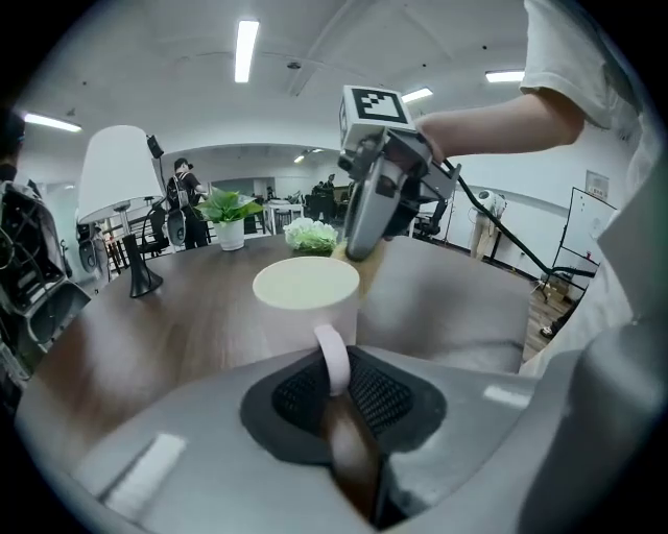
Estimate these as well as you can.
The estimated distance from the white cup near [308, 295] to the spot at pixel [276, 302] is 2.2 cm.
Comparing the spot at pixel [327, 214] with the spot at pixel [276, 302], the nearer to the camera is the spot at pixel [276, 302].
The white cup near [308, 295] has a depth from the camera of 10.7 cm.
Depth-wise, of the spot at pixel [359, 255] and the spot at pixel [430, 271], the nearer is the spot at pixel [359, 255].
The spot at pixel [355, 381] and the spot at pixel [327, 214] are 341.9 cm apart.
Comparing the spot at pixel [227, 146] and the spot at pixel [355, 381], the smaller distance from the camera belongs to the spot at pixel [355, 381].
